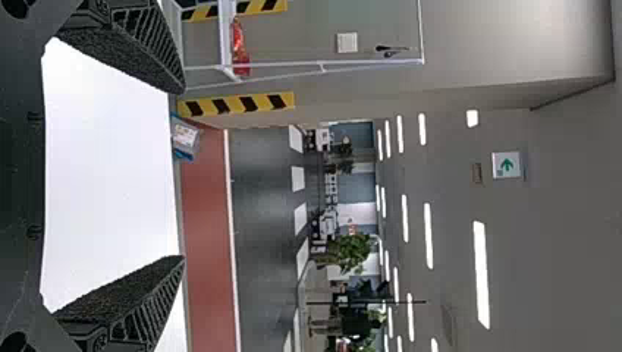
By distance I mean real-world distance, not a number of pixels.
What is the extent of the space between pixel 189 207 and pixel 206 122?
2.210ft

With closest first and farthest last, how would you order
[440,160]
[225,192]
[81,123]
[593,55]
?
[81,123]
[593,55]
[225,192]
[440,160]

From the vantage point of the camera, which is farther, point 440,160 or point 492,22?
point 440,160

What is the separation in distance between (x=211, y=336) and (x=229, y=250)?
76.4 cm

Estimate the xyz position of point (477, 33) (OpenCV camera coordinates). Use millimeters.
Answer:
(1009, -860, 1910)

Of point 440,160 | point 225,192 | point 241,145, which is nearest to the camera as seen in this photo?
point 225,192

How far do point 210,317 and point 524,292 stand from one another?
2.817 meters

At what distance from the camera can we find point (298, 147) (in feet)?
25.358

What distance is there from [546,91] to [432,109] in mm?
735

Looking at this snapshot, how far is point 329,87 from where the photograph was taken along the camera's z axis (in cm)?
201.0

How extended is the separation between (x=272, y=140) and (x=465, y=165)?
9.417ft

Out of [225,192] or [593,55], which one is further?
[225,192]

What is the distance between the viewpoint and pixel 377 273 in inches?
311.50

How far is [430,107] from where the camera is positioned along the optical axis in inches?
96.75

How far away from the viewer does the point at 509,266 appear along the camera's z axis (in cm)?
316.6

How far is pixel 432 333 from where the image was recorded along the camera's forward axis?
6.384 m

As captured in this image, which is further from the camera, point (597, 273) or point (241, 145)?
point (241, 145)

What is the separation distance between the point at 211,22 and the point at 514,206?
121.06 inches

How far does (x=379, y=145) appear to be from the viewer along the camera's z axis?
814.0cm

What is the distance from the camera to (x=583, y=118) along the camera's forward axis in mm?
2095

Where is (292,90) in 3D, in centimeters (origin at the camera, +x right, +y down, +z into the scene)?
(-11.8, -54.2, 203.8)

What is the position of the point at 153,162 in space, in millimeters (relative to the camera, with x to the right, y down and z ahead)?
(-242, -19, 485)

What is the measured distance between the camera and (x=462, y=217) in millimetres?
4375
